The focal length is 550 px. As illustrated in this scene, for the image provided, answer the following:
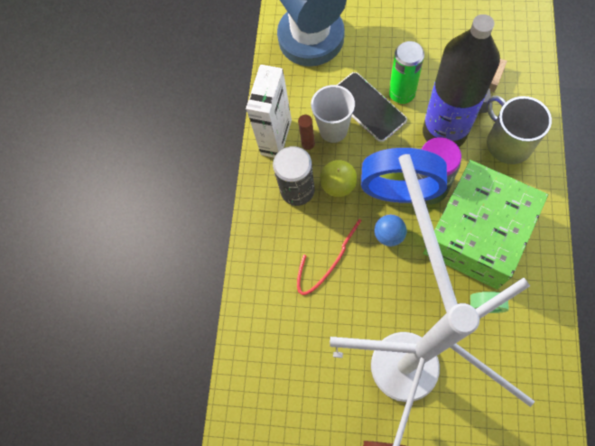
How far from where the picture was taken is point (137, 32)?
2094 mm

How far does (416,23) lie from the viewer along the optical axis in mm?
1157

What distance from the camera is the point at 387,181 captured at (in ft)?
2.110

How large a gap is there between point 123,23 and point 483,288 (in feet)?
5.765

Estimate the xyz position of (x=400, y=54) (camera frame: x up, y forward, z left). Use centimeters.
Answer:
(30.0, 97.7, -18.4)

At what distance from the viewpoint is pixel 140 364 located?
1676 mm

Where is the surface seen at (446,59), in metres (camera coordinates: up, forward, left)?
(0.253, 0.845, -0.230)

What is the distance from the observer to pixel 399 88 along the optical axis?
1043mm

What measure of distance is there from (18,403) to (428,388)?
1.334 meters

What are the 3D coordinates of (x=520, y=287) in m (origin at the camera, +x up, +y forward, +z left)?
(-0.069, 0.585, -0.240)

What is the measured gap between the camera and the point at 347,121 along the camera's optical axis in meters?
1.002

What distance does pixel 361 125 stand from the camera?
108.1 cm

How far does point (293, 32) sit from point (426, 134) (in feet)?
1.111

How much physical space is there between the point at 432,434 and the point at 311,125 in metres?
0.569

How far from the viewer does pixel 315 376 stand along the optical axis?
3.062 ft

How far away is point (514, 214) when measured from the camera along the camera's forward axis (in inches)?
35.74

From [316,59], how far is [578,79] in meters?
1.218
